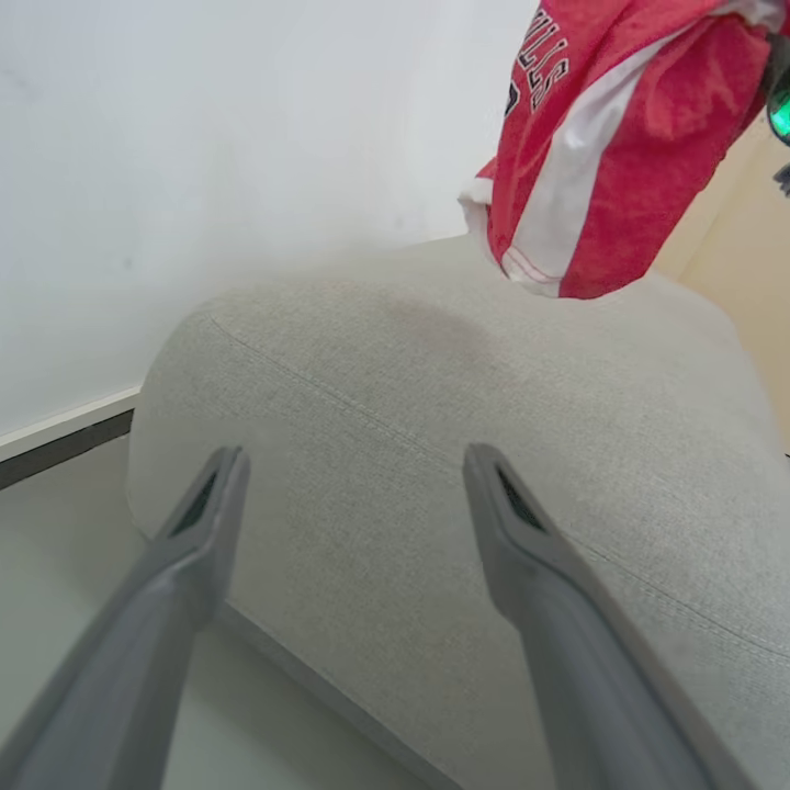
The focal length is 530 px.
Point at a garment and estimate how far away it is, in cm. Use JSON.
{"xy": [636, 69], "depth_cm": 24.3}
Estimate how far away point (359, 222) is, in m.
1.027
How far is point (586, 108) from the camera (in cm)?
25.2
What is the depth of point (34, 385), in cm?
59.1
